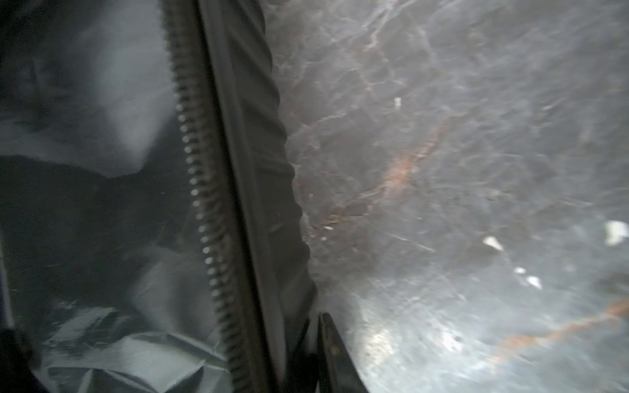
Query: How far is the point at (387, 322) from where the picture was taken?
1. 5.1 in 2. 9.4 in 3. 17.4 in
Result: 1
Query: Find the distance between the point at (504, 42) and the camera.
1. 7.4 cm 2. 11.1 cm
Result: 2
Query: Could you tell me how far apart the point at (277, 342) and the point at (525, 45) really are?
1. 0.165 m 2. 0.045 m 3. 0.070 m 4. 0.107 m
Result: 1
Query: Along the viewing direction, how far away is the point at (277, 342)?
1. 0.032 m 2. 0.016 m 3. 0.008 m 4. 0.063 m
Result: 4
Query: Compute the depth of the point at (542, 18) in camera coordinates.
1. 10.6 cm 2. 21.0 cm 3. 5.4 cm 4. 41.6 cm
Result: 1
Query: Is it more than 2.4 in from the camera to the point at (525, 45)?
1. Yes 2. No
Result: 1
